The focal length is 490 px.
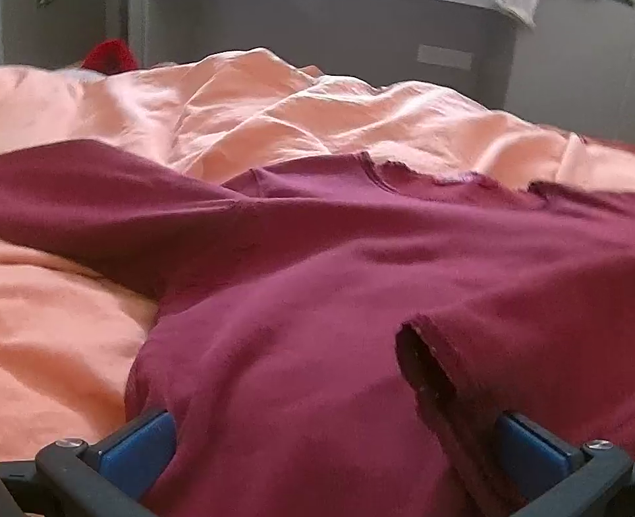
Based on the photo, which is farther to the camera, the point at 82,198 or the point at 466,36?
the point at 466,36

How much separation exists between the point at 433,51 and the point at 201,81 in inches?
67.19

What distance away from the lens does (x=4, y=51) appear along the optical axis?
59.31 inches

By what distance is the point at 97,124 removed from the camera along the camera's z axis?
59.9 cm

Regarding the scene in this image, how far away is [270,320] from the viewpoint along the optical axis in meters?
0.21

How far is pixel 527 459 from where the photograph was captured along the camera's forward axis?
0.11m

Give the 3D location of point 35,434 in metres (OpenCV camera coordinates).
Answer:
(-0.102, 0.061, 0.149)

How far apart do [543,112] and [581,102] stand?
16.3 cm

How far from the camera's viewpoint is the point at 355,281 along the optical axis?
23.0cm

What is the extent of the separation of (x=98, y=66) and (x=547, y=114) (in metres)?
1.50

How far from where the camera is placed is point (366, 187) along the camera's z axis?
1.319ft

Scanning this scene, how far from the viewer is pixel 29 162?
332 mm

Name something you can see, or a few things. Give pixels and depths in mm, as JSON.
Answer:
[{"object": "maroon long-sleeved shirt", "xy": [329, 266], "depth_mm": 240}]

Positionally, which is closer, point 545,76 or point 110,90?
point 110,90

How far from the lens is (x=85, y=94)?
0.73 metres

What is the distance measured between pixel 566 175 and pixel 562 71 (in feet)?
4.44

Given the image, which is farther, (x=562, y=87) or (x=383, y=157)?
(x=562, y=87)

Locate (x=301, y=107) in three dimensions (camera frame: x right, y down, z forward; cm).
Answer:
(-2.0, -17.8, 56.3)
